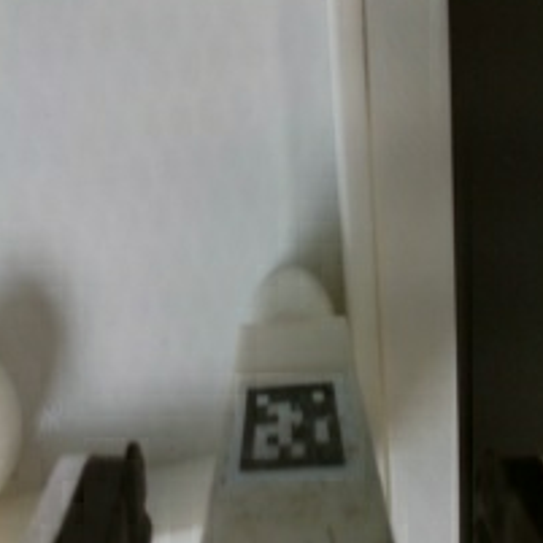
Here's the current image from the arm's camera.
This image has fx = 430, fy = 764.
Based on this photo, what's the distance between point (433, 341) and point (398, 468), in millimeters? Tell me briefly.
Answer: I get 24 millimetres.
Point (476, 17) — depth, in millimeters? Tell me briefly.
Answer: 130 millimetres or so.
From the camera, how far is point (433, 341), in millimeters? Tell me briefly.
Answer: It's 119 millimetres away.
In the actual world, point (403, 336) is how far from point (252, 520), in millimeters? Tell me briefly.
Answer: Straight line: 65 millimetres.
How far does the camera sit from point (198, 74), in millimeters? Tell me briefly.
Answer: 134 millimetres or so.
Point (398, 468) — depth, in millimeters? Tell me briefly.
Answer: Around 126 millimetres.
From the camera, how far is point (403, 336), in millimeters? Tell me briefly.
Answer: 119 millimetres, roughly.
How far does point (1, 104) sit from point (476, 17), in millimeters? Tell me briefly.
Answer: ~150 millimetres
